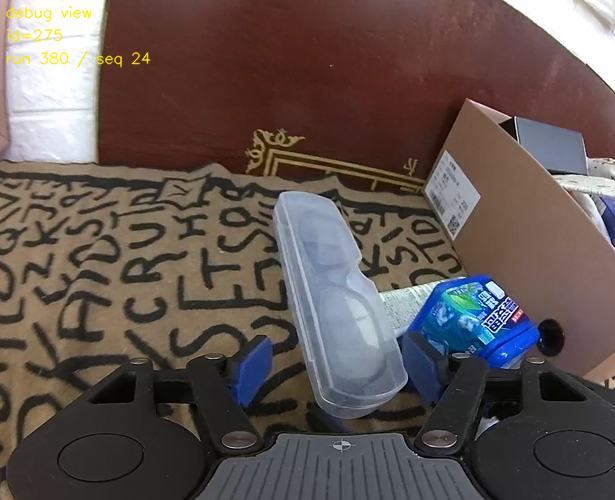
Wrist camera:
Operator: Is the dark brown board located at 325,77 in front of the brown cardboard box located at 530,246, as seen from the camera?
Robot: No
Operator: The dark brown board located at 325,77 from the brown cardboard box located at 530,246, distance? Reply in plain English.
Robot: They're about 0.218 m apart.
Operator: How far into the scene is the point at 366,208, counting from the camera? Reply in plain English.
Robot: Estimated at 0.307 m.
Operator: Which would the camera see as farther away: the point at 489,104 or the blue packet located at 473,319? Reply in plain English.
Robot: the point at 489,104
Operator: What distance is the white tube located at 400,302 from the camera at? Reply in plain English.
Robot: It's about 0.222 m away.
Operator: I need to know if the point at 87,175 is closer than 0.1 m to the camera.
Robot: No
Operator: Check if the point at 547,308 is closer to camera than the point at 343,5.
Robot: Yes
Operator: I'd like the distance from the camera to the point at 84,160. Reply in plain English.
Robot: Depth: 0.286 m.
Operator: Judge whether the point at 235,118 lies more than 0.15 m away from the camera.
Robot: Yes
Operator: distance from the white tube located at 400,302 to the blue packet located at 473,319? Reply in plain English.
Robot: That's roughly 0.069 m.
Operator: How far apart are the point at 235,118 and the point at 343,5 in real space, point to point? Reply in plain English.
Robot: About 0.138 m.
